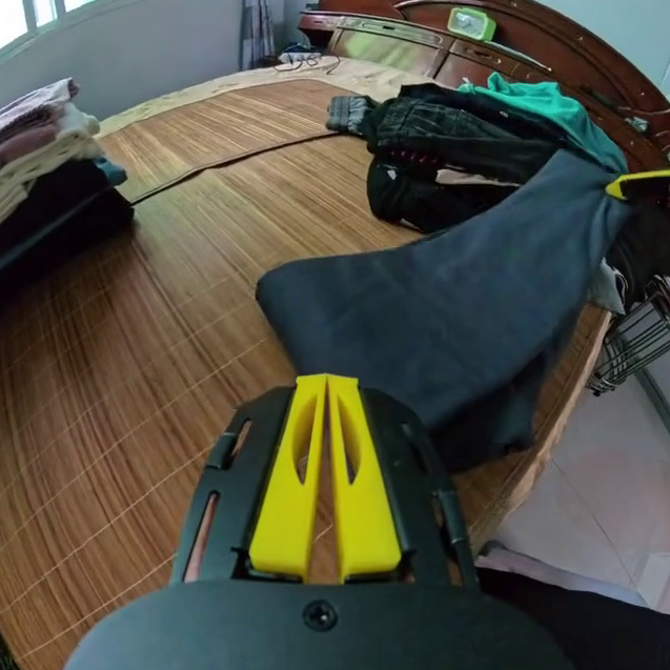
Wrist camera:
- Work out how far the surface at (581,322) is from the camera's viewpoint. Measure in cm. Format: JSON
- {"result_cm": 48.8}
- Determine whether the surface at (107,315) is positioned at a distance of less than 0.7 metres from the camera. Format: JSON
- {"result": true}
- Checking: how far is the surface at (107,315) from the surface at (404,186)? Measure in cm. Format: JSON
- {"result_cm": 60.8}
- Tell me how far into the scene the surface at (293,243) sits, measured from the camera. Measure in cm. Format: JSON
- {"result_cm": 51.7}
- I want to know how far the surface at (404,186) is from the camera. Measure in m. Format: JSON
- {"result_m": 0.587}
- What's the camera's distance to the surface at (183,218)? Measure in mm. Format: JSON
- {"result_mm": 541}
